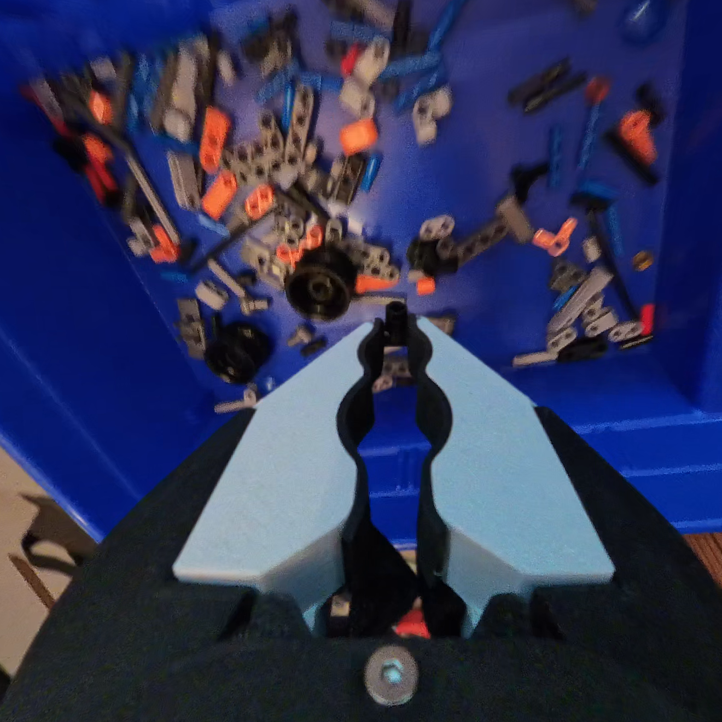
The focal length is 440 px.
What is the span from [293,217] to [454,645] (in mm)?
194

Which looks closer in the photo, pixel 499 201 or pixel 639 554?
pixel 639 554

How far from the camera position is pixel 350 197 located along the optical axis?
0.20m

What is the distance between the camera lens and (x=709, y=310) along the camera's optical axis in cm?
16.3

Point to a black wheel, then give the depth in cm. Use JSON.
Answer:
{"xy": [319, 284], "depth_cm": 21.3}

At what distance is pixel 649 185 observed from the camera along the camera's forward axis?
18.0 centimetres

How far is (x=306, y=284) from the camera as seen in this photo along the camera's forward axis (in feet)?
0.71

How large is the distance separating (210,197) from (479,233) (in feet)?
0.41

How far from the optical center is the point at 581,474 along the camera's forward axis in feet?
0.25

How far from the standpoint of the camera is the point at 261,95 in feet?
0.60

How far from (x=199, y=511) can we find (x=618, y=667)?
0.206 feet

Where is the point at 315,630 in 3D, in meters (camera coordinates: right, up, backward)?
(-0.008, -0.052, -0.086)

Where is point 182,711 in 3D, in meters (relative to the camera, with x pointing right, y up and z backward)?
(-0.018, -0.037, -0.047)

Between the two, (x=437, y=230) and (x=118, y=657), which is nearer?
(x=118, y=657)

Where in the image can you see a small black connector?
[396,318]

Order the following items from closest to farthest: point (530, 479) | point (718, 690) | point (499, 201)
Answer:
1. point (718, 690)
2. point (530, 479)
3. point (499, 201)

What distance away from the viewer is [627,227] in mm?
191

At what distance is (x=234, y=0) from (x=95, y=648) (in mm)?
194

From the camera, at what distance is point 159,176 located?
8.48 inches
